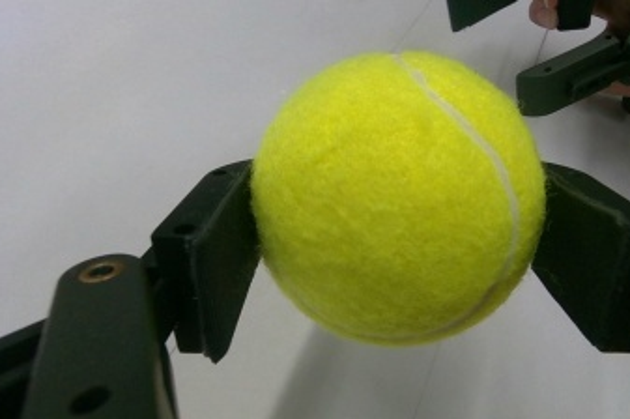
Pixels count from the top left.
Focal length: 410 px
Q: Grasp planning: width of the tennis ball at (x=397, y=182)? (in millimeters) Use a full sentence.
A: Side to side, the width of the tennis ball at (x=397, y=182) is about 53 millimeters.
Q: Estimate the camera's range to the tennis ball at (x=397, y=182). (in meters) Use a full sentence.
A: The tennis ball at (x=397, y=182) has a depth from the camera of 0.061 meters.
